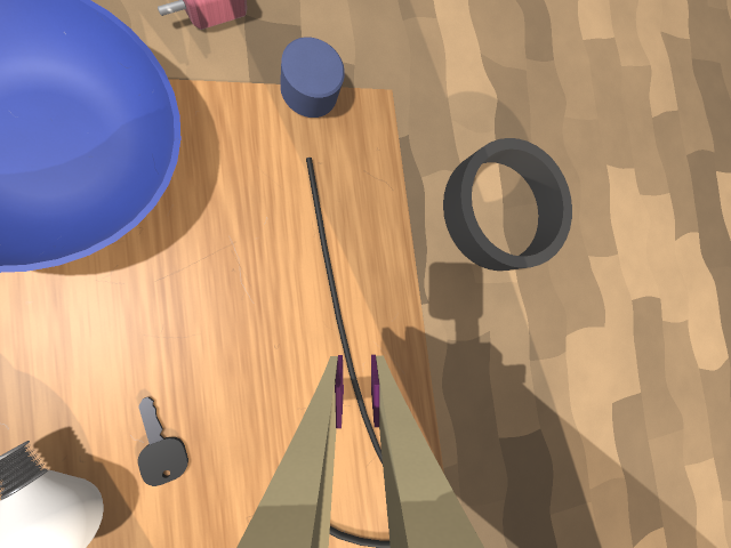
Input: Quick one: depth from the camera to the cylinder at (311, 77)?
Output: About 20.0 cm.
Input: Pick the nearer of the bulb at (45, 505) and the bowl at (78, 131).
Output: The bulb.
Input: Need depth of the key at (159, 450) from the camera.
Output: About 18.3 cm.
